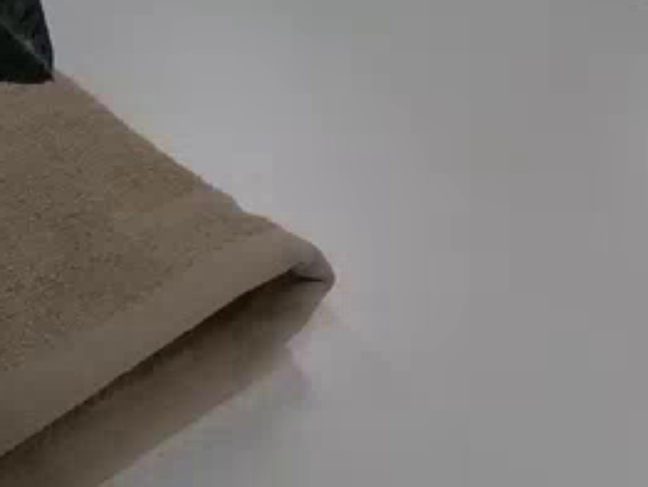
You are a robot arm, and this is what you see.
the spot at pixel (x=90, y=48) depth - 38.5 cm
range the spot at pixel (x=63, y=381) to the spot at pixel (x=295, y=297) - 7.4 cm
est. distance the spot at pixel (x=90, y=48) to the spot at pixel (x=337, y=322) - 16.2 cm
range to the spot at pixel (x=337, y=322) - 29.1 cm
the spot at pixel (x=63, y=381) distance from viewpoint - 23.2 cm
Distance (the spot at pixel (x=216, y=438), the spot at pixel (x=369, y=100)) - 19.1 cm
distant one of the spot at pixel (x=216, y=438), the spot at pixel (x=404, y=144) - The spot at pixel (x=404, y=144)
